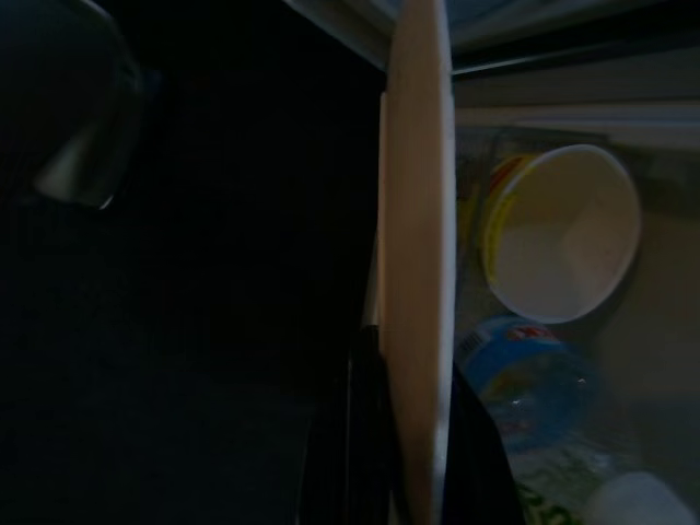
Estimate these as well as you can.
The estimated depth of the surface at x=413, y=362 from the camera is 71 millimetres.
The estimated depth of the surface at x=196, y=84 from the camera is 522 millimetres.
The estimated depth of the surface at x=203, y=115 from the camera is 534 millimetres.
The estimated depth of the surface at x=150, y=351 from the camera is 602 millimetres.
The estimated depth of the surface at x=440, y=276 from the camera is 64 millimetres.
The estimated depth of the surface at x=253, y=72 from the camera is 538 millimetres.
